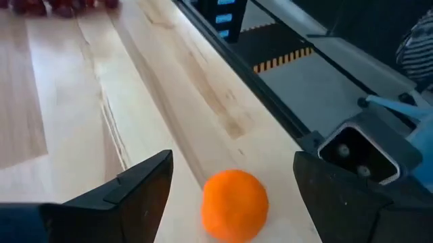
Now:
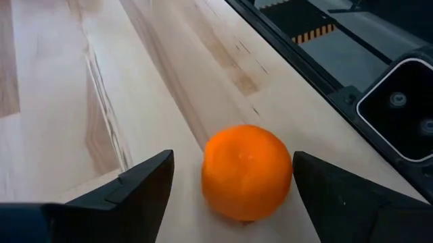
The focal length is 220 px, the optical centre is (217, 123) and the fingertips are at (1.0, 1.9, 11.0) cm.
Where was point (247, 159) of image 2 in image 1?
[237, 201]
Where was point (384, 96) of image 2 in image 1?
[335, 147]
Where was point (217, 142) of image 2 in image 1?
[214, 184]
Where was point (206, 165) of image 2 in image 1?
[205, 203]
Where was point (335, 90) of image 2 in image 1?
[303, 135]
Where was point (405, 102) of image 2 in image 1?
[349, 153]
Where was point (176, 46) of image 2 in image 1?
[176, 93]
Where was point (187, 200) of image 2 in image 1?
[190, 225]
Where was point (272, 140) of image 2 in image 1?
[256, 185]
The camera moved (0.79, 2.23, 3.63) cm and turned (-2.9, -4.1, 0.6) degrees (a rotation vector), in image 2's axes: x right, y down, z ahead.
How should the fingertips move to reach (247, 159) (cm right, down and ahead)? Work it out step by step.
Same point in image 1: (237, 201)
Lens distortion: small
With the camera's turn undone = (237, 201) rotated by (2.9, 4.1, -0.6) degrees = (253, 189)
Disparity in y = 189 - 159 = 30 px
Pixels from centre = 189 - 123 = 66 px
Depth = (focal length × move down - pixels from centre × move ahead) / disparity = (220 × 2.23 - 66 × 3.63) / 30 = (490.6 - 239.58) / 30 = 251.02 / 30 = 8.4 cm
Right of the camera = (x - centre x) × depth / focal length = (247 - 217) × 8.4 / 220 = 1.1 cm
Down from the camera = (y - centre y) × depth / focal length = (159 - 123) × 8.4 / 220 = 1.4 cm
From the fingertips = (right, down, depth) - fingertips = (1.1, 1.4, 8.4) - (1.0, 1.9, 11.0) = (0.1, -0.5, -2.6) cm
Is that point where the fingertips would close? maybe
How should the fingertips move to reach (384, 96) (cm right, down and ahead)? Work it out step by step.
Same point in image 1: (335, 147)
Lens distortion: small
With the camera's turn undone = (335, 147) rotated by (2.9, 4.1, -0.6) degrees = (356, 135)
Disparity in y = 135 - 96 = 39 px
Pixels from centre = 135 - 123 = 12 px
Depth = (focal length × move down - pixels from centre × move ahead) / disparity = (220 × 2.23 - 12 × 3.63) / 39 = (490.6 - 43.56) / 39 = 447.04 / 39 = 11.5 cm
Right of the camera = (x - centre x) × depth / focal length = (384 - 217) × 11.5 / 220 = 8.7 cm
Down from the camera = (y - centre y) × depth / focal length = (96 - 123) × 11.5 / 220 = -1.4 cm
From the fingertips = (right, down, depth) - fingertips = (8.7, -1.4, 11.5) - (1.0, 1.9, 11.0) = (7.7, -3.3, 0.5) cm
Is that point where the fingertips would close? no
